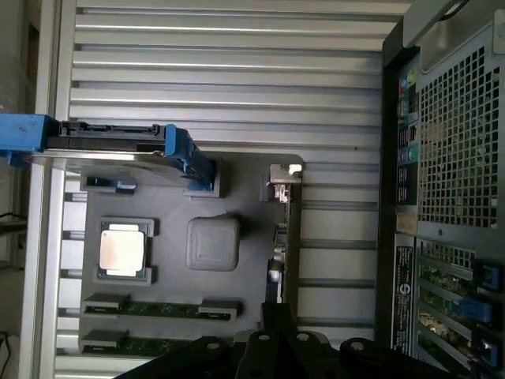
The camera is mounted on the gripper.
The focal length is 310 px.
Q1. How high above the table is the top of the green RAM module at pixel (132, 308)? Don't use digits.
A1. Three centimetres

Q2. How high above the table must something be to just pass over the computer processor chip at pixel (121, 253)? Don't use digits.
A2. Two centimetres

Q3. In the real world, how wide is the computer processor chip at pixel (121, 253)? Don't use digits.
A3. Four centimetres

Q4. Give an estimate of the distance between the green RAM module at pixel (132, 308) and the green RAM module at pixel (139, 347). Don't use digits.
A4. Four centimetres

